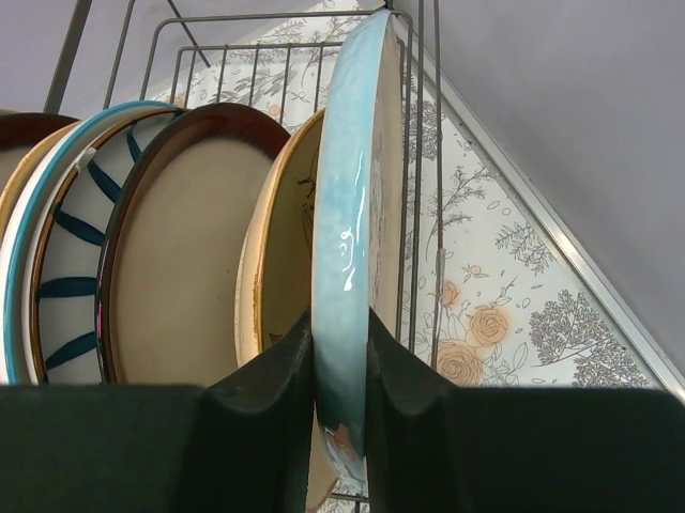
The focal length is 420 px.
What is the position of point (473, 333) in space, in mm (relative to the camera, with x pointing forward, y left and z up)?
(314, -98, -54)

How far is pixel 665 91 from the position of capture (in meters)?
0.217

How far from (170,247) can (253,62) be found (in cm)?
29.1

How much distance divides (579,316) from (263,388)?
299mm

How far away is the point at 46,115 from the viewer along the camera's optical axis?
0.743 ft

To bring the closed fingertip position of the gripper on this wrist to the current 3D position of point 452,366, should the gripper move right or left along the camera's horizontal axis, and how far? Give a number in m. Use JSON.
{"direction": "right", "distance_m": 0.082}

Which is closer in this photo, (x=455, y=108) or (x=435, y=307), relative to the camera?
(x=435, y=307)

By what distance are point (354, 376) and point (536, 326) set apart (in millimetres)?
248

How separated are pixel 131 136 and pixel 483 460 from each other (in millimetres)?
207

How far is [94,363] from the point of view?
0.573 ft

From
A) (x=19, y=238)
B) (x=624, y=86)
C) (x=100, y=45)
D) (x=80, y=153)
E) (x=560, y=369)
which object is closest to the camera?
(x=19, y=238)

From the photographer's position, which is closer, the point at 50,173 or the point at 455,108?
the point at 50,173

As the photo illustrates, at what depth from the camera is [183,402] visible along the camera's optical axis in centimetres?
3.4

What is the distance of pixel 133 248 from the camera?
161 millimetres

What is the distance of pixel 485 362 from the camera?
1.009ft

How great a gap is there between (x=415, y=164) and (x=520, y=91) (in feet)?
0.316

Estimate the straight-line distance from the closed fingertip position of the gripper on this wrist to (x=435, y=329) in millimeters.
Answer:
182

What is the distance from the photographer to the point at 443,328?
1.043ft

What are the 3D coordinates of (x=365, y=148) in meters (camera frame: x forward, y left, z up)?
(0.109, -0.006, 0.029)

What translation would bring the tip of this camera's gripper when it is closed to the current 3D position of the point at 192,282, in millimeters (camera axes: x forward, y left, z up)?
(37, 65, 10)

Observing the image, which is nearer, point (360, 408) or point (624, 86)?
point (360, 408)

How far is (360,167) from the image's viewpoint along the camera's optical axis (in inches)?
4.27

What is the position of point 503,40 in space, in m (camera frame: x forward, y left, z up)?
(0.310, -0.120, 0.165)

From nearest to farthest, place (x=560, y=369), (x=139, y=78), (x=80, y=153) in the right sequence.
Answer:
(x=80, y=153), (x=560, y=369), (x=139, y=78)

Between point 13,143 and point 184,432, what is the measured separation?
0.253m

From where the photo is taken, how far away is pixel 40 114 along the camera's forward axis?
8.83 inches

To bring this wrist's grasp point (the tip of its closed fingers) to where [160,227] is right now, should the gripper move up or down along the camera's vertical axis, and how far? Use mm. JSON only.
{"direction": "up", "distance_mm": 33}
